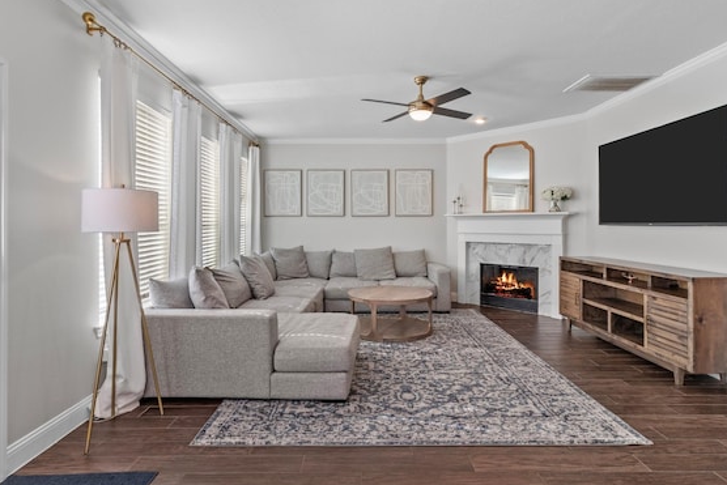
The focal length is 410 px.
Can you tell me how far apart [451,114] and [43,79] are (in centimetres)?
323

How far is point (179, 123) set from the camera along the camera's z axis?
3.77m

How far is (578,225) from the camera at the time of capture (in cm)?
545

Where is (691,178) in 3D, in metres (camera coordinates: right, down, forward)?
(2.90, -0.57, 3.59)

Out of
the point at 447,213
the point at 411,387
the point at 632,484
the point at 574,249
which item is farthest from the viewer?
the point at 447,213

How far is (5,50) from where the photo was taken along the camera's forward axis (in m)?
2.06

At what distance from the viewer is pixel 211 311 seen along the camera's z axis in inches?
118

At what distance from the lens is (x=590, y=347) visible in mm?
4288

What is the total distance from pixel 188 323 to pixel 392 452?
1.67 meters

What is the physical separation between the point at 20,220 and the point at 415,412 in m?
2.60

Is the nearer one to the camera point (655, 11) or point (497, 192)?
point (655, 11)

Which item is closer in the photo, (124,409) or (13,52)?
(13,52)

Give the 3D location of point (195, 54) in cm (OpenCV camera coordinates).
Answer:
(-142, -159, 338)

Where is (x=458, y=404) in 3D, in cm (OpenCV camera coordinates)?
(67, 114, 289)

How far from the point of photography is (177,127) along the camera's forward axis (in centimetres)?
374

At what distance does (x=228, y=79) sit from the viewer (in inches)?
156

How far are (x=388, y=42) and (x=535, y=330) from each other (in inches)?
146

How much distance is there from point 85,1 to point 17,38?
612mm

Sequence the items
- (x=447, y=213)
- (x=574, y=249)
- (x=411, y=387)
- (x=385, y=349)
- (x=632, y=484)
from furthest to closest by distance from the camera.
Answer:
(x=447, y=213) > (x=574, y=249) > (x=385, y=349) > (x=411, y=387) > (x=632, y=484)

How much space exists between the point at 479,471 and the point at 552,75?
3520 mm

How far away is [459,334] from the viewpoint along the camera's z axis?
15.5ft

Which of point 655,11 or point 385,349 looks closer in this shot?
point 655,11

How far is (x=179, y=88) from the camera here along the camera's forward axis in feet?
12.2
